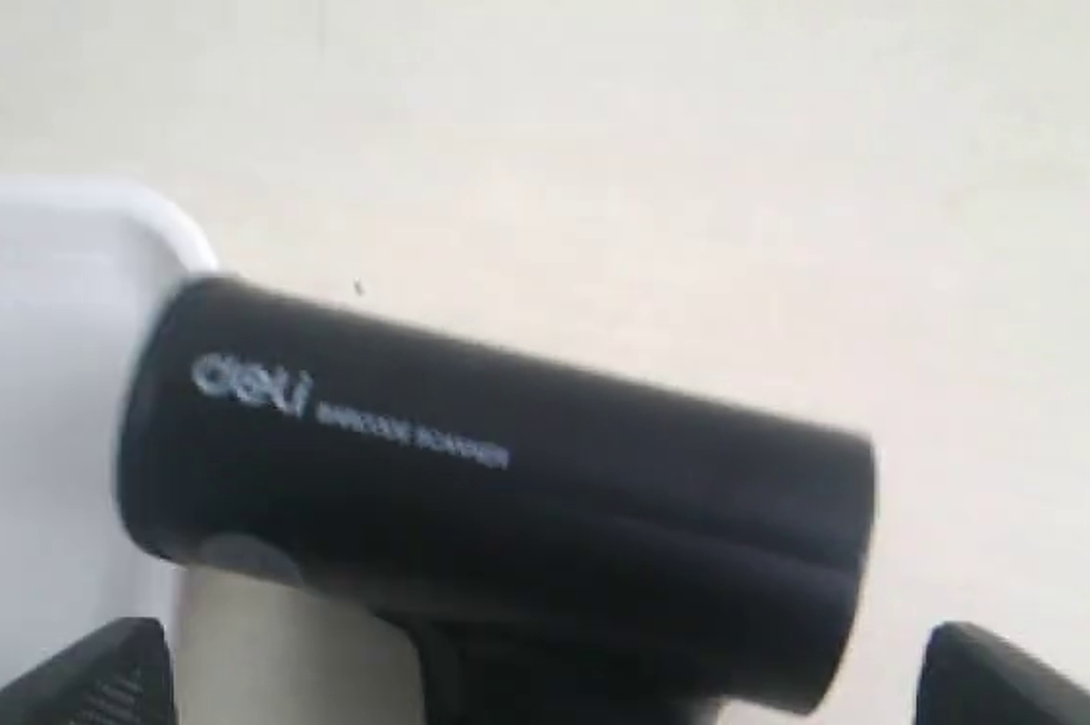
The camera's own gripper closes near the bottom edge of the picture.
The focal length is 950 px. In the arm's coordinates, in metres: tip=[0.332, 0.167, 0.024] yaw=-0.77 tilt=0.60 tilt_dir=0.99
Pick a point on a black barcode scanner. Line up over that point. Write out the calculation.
Black barcode scanner: at (608, 558)
Going straight down, the gripper lands at: (566, 686)
Error right in the image ≈ 0.007 m
Error up in the image ≈ 0.016 m
Image right, in the arm's axes = (cos(yaw), sin(yaw)) = (cos(-0.77), sin(-0.77)) = (0.718, -0.696)
Image up, in the arm's axes = (-sin(yaw), cos(yaw)) = (0.696, 0.718)
Move = error right · image right + error up · image up = 0.007 · (0.718, -0.696) + 0.016 · (0.696, 0.718) = (0.016, 0.007) m
Target = tip + move = (0.332, 0.167) + (0.016, 0.007) = (0.348, 0.174) m
Length of the move = √(0.016² + 0.007²) = 0.017 m
Lined up to begin with (within 0.02 m)? 0.017 < 0.02, so yes
